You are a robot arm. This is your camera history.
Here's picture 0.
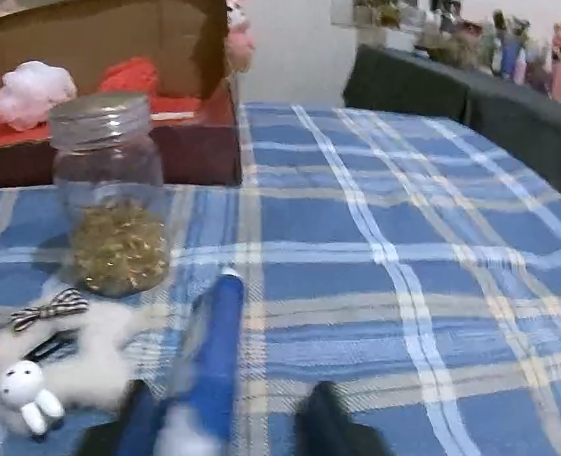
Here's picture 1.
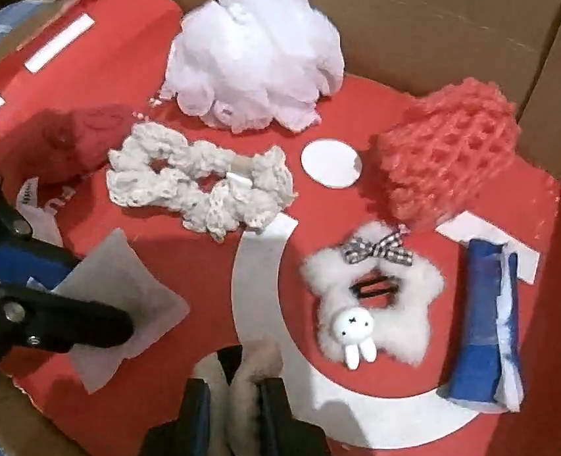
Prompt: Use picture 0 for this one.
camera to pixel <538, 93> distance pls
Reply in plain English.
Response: Roughly 99.0 cm.

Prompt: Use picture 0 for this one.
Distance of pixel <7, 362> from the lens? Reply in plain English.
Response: Its depth is about 10.6 cm.

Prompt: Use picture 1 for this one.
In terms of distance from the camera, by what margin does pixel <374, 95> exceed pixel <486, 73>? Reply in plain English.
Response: Looks like 4.4 cm.

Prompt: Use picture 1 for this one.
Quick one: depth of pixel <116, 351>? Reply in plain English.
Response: It's roughly 13.8 cm from the lens.

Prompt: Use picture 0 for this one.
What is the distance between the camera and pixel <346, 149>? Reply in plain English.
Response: Somewhere near 33.2 cm.

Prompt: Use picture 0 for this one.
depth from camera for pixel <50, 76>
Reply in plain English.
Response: Somewhere near 35.8 cm.

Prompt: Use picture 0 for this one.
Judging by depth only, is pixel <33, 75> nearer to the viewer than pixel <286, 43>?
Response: Yes

